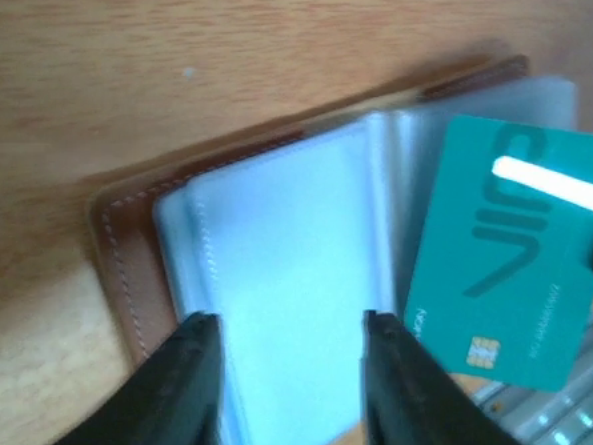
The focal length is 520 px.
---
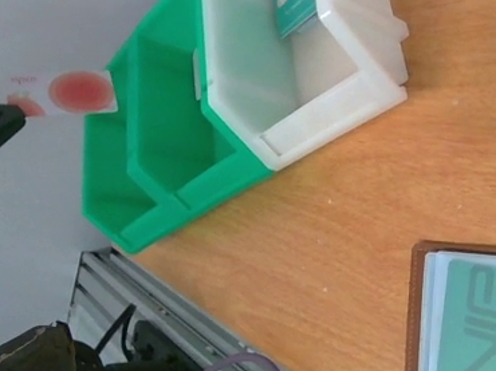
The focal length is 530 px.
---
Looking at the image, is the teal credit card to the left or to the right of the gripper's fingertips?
right
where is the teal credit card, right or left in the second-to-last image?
right
